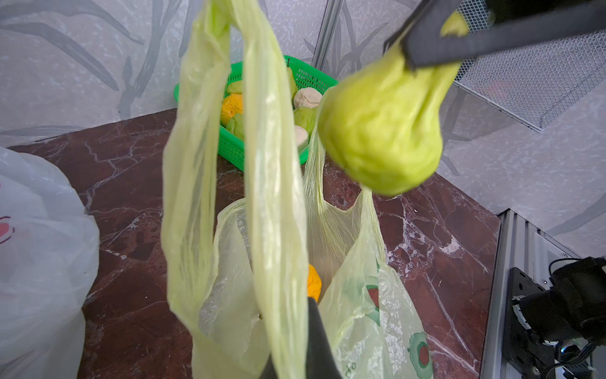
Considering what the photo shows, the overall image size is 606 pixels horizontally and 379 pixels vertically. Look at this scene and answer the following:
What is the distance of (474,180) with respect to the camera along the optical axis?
61.5 centimetres

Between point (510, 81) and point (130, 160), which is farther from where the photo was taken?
point (510, 81)

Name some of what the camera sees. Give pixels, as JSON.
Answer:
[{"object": "orange fruit", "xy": [313, 281]}, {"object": "green mesh basket", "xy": [233, 154]}, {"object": "green pear", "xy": [380, 130]}]

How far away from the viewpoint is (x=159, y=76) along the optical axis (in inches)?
17.59

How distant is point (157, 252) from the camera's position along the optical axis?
289 millimetres

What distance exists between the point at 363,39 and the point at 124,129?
676 millimetres

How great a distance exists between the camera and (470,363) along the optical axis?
0.310 metres

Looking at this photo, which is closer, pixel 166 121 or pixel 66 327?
pixel 66 327

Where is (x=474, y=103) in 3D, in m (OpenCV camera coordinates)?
(0.448, -0.206, 0.548)

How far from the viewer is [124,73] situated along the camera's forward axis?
15.80 inches

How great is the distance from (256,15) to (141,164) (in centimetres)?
40.5

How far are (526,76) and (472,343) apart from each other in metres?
0.483

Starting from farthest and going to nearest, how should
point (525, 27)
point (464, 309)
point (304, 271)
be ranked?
point (464, 309)
point (525, 27)
point (304, 271)

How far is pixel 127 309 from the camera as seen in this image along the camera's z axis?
0.246 metres

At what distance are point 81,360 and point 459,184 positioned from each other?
84.2cm

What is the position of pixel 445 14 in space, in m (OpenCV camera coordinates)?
(0.059, -0.067, 0.087)

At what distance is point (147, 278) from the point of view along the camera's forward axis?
10.60 inches

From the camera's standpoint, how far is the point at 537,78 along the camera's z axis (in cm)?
42.0
